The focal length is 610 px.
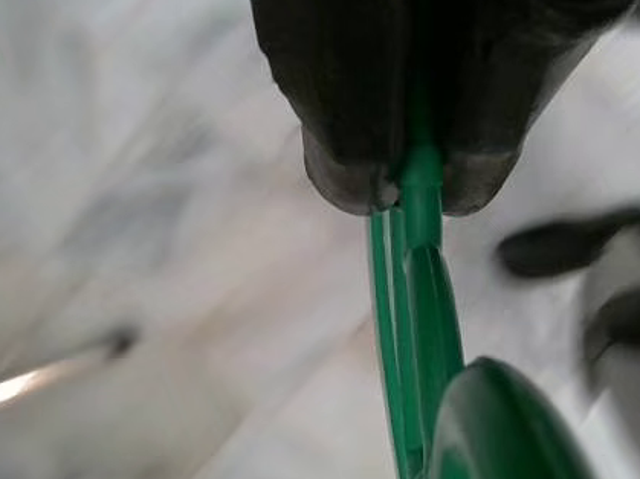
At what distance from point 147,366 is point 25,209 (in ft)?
0.868

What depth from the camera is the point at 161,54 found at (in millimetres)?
711

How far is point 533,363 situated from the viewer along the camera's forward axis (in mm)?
707

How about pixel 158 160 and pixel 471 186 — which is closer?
pixel 471 186

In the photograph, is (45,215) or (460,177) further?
(45,215)

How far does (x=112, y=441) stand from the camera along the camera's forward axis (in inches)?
34.00

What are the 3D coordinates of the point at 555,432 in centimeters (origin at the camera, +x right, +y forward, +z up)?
(2.4, 6.0, -2.0)

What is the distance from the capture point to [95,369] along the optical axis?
842 mm

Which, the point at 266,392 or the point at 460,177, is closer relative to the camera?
the point at 460,177

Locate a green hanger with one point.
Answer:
(425, 328)

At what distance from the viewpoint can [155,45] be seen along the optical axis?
28.04 inches

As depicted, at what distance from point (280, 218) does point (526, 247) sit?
284mm

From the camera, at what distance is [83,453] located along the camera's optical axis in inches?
34.50

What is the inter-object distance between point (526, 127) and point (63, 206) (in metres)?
0.822

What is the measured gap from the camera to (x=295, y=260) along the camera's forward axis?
73.3 centimetres

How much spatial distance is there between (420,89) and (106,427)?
2.937 feet

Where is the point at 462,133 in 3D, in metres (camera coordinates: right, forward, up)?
(0.017, 0.071, 0.012)

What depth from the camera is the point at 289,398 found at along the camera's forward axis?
794mm
